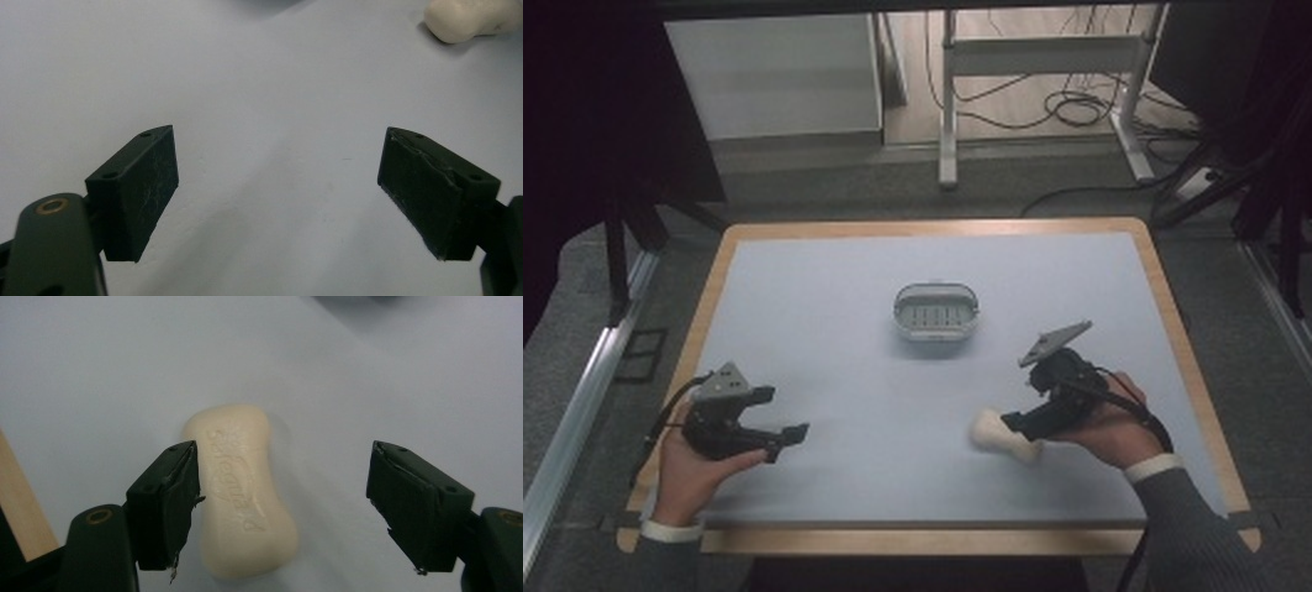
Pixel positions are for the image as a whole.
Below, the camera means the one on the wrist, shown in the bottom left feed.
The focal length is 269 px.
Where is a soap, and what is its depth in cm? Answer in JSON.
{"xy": [246, 492], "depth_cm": 13.2}
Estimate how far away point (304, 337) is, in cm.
19.3
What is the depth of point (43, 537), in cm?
15.7
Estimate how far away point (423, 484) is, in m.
0.070
